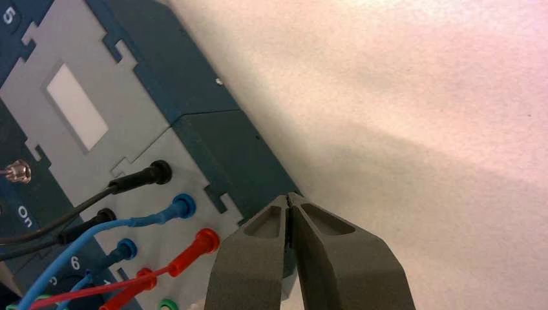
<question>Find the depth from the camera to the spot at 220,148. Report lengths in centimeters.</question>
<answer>15.3</answer>
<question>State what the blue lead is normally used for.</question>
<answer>Making an electrical connection</answer>
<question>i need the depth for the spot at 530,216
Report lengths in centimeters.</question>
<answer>17.2</answer>
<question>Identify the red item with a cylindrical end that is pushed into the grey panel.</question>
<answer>It is a red plug on the end of an electrical lead.</answer>
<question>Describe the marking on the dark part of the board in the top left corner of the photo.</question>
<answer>It is marked with the number 5 in a light colour.</answer>
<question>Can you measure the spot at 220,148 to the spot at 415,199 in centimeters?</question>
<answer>14.0</answer>
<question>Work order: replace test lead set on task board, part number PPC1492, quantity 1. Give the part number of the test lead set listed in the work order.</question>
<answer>PPC1492</answer>
